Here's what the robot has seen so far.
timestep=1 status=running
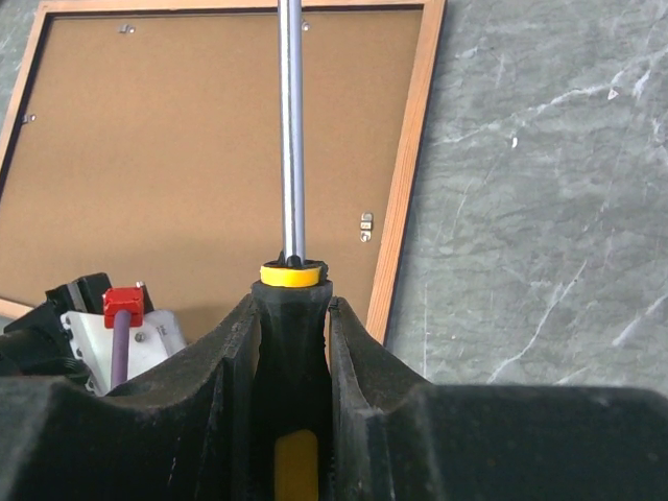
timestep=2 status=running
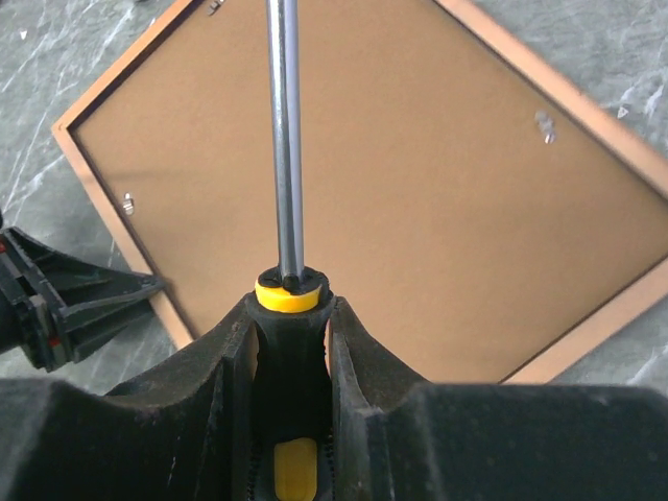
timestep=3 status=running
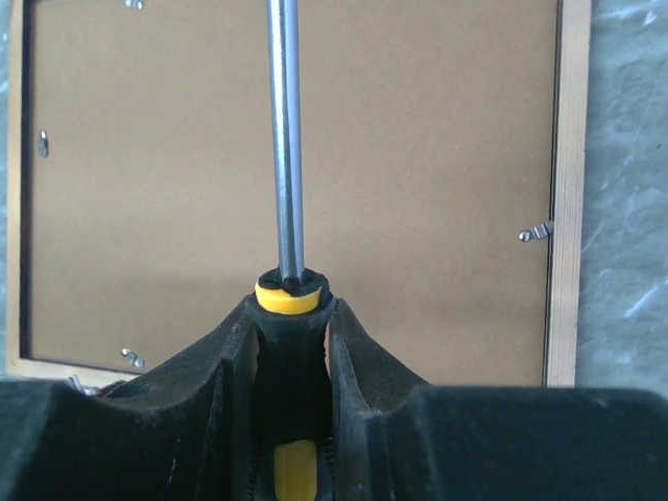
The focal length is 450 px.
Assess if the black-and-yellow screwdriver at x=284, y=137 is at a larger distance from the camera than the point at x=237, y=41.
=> No.
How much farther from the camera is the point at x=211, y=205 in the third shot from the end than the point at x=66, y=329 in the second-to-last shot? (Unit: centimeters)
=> 9.0 cm.
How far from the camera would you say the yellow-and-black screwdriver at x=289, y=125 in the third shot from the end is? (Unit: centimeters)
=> 11.7 cm.
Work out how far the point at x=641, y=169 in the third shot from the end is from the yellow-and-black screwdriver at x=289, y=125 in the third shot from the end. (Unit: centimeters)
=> 30.3 cm.
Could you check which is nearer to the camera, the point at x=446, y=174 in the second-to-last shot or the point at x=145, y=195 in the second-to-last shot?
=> The point at x=446, y=174 in the second-to-last shot.
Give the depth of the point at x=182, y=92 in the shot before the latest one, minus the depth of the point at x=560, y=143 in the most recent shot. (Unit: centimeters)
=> 11.3 cm.
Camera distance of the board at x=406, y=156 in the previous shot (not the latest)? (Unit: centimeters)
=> 34.4 cm.
